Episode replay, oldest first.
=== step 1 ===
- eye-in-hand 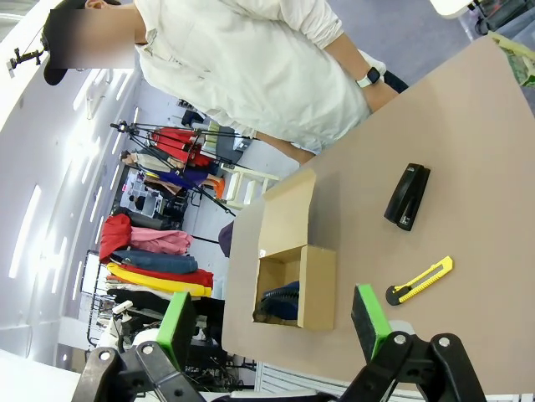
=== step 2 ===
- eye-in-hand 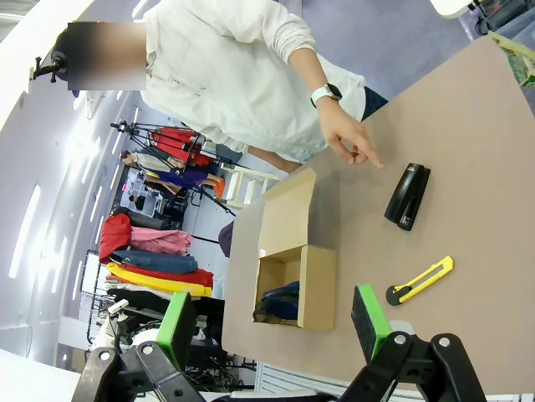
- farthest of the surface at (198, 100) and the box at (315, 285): the surface at (198, 100)
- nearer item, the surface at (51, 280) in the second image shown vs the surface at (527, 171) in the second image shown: the surface at (527, 171) in the second image shown
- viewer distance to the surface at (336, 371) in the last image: 57.0 centimeters
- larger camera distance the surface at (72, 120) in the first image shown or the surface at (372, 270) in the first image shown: the surface at (72, 120) in the first image shown
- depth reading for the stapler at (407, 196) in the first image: 48.9 centimeters
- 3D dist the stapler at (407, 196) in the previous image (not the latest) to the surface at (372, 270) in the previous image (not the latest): 16.9 centimeters
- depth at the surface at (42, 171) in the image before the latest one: 297.6 centimeters
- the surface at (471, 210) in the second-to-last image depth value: 40.2 centimeters
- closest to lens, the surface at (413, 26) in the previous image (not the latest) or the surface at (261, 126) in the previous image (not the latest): the surface at (261, 126) in the previous image (not the latest)
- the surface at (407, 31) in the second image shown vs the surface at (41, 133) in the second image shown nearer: the surface at (407, 31) in the second image shown
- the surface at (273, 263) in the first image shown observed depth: 85.1 centimeters
